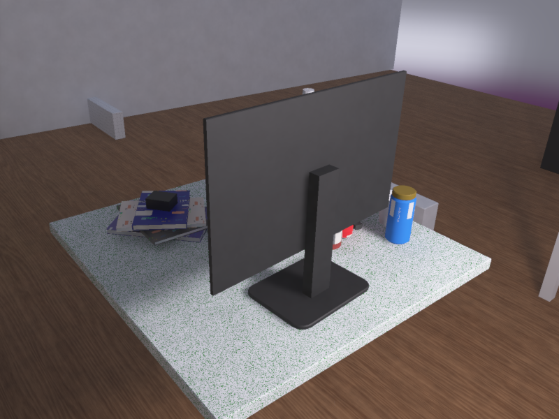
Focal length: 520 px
**Question:** Tell me the distance from the viewpoint to the monitor at pixel (296, 191).
**Answer:** 0.94 m

**Question:** Of pixel (384, 373) and the jar at pixel (400, 214), which lies nearer to the camera?
**Answer:** the jar at pixel (400, 214)

**Question:** Depth reading at the box at pixel (161, 200)?
**Answer:** 1.28 m

**Question:** Say whether pixel (193, 188) is located less than 0.8 m from the camera that shot this.
**Answer:** no

**Question:** What's the distance to the book at pixel (162, 217) from the camera position?
**Answer:** 1.26 m

**Question:** Find the distance between pixel (264, 183) and the camera.
**Answer:** 0.88 m

**Question:** How far from the camera would you say pixel (345, 276) is?
**Answer:** 1.13 m

**Question:** The box at pixel (161, 200) is how far from pixel (140, 210)?
**Answer:** 0.06 m

